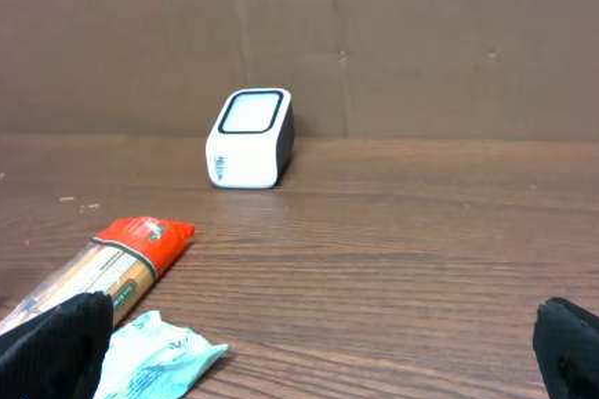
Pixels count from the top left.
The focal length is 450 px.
Operator: Along the direction of approach, how far does the teal packet lie ahead of the tips?
A) 9 cm
B) 14 cm
Robot: B
Operator: how far to strafe and how far to raise or lower to aim at the teal packet
A) right 11 cm / up 17 cm
B) left 11 cm / up 17 cm
C) right 11 cm / down 17 cm
D) left 11 cm / down 17 cm
Robot: D
